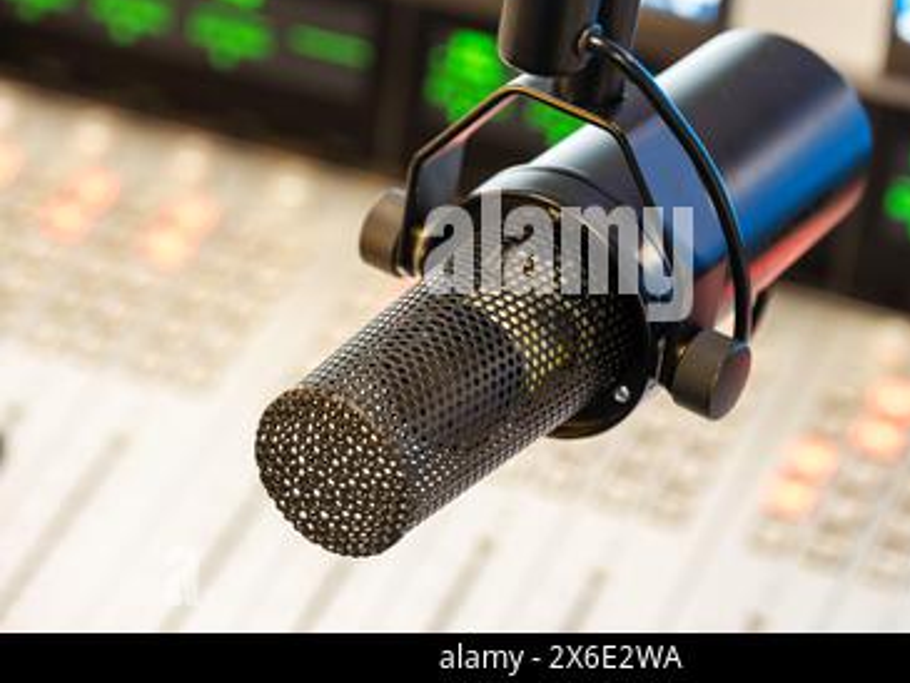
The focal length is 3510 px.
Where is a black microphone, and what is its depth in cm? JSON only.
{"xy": [567, 332], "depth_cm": 78.8}
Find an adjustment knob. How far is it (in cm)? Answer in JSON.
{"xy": [382, 230], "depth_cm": 83.1}
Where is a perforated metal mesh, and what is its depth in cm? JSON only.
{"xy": [437, 397], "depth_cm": 76.3}
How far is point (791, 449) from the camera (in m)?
1.235
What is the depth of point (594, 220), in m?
0.786
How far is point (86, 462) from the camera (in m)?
1.201
